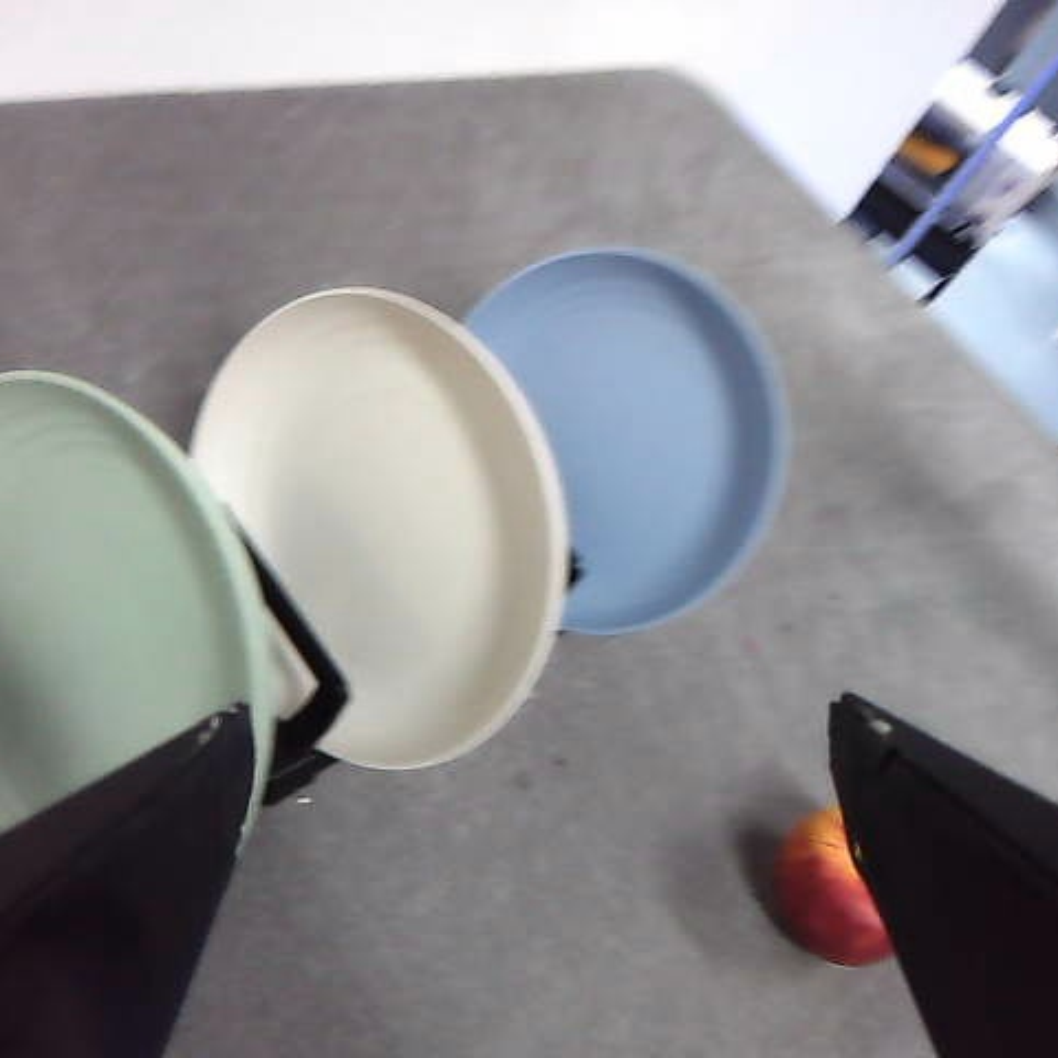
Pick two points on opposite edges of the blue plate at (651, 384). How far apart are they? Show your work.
Actual size ≈ 18.6 cm
Edge pixels: (591, 250), (702, 596)
Size in pixels = √((702 - 591)² + (596 - 250)²) = 363 px
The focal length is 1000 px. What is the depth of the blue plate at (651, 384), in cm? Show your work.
Depth = focal length × actual size / size in pixels = 1000 × 18.6 / 363 = 51.2 cm
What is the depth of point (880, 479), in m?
0.761
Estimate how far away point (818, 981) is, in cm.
50.0
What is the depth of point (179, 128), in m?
0.688
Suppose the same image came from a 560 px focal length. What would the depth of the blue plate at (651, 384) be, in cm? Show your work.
Depth = focal length × actual size / size in pixels = 560 × 18.6 / 363 = 28.7 cm
